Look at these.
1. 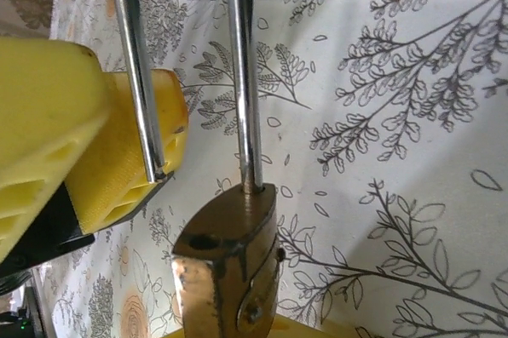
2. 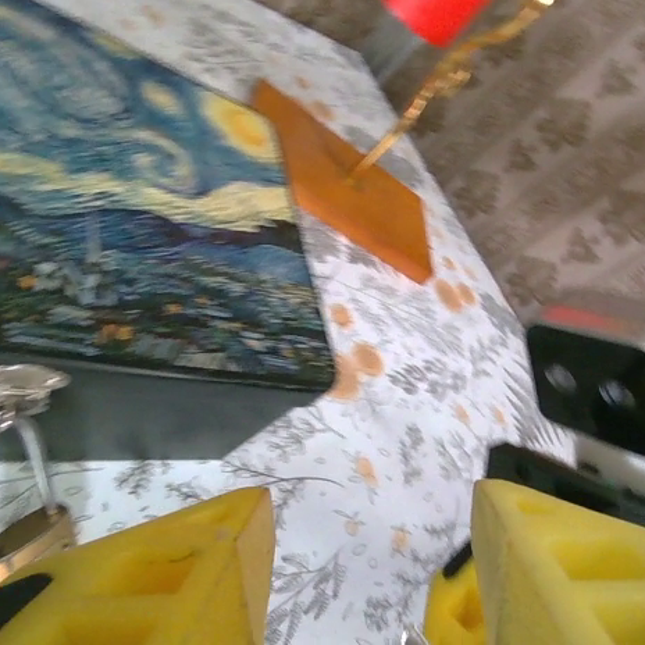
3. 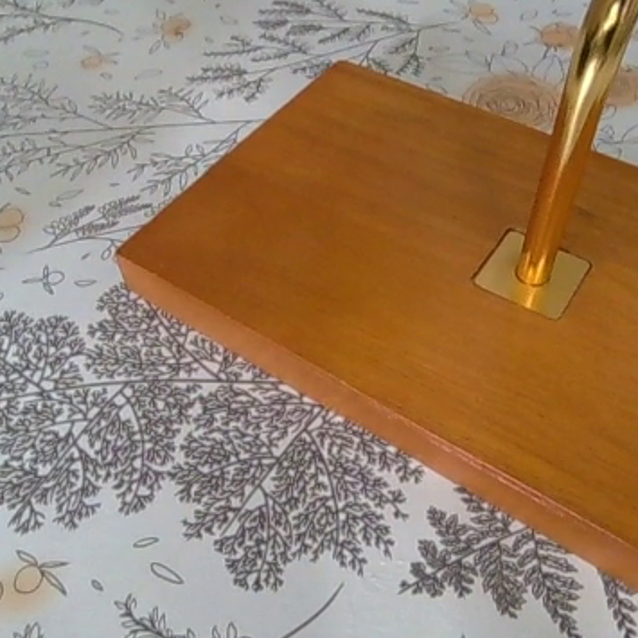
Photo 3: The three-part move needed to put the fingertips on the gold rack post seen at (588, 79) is 5.8 cm right, 5.3 cm up and 8.5 cm forward.
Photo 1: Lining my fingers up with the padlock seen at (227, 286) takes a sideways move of 0.3 cm left.
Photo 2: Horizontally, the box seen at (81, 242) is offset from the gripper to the left.
